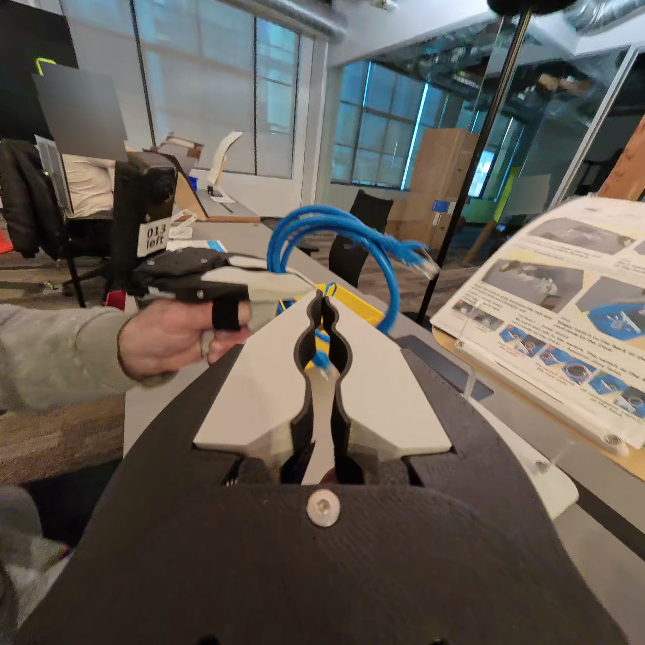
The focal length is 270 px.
Find the distance between pixel (383,44) and pixel (604,49). Give it in feet. Answer in a sentence. Answer: The Euclidean distance from pixel (383,44) to pixel (604,49) measures 7.5 ft.
Camera-to-pixel (383,44) range? Give it in feet. Answer in a sentence. Answer: From the viewpoint of this photo, pixel (383,44) is 11.1 ft away.
Given pixel (604,49) and pixel (334,268), return the one farther from the camera. Answer in a sentence. Answer: Seen from the camera, of pixel (604,49) and pixel (334,268) the further one is pixel (604,49).
Based on this photo, what's the distance between pixel (334,268) and pixel (204,38)? Give it in feet. Answer in a sentence. Answer: The vector from pixel (334,268) to pixel (204,38) has a length of 14.7 ft.
